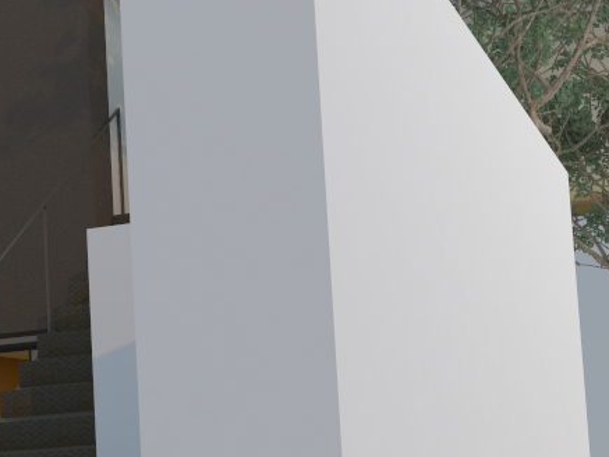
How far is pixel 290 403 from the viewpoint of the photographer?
2.70 metres

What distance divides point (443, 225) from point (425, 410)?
2.28 ft

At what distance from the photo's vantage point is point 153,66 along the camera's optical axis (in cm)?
296

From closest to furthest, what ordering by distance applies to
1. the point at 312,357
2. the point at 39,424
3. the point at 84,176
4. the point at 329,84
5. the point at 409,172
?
the point at 312,357 → the point at 329,84 → the point at 409,172 → the point at 39,424 → the point at 84,176

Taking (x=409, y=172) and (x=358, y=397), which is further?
(x=409, y=172)

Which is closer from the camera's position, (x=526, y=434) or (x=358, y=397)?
(x=358, y=397)

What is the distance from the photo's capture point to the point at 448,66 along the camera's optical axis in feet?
13.5

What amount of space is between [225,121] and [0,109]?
8.08m

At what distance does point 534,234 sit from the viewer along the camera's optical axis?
5.48 metres

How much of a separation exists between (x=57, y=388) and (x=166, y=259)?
5684 millimetres

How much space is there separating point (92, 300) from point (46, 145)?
314 cm

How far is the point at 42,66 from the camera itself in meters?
10.5

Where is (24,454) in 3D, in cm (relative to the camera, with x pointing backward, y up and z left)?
(-773, -142, 176)

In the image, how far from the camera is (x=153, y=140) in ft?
9.60

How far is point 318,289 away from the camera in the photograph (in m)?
2.73

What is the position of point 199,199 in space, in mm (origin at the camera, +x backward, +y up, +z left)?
(-2862, 63, 238)

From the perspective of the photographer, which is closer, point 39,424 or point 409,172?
point 409,172

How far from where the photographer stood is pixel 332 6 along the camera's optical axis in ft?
9.75

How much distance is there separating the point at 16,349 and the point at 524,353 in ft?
23.1

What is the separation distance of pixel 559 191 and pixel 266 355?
156 inches

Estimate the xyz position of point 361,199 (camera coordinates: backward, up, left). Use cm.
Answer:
(-301, 7, -14)

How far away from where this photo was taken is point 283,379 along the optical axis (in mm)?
2717

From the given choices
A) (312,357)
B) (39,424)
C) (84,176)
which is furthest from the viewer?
(84,176)
